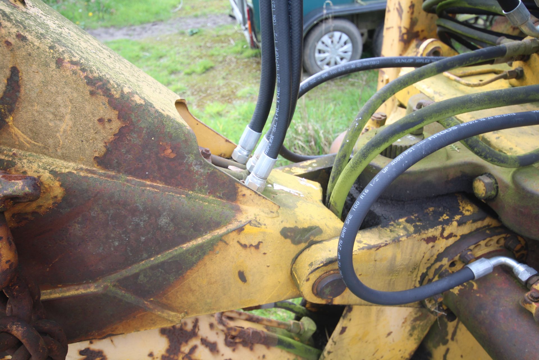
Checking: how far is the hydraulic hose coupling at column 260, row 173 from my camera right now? About 749 millimeters.
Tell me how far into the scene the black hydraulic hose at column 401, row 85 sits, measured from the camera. About 844 millimeters.
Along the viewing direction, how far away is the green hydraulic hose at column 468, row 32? About 1091 millimeters.
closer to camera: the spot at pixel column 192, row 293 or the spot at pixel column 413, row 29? The spot at pixel column 192, row 293.
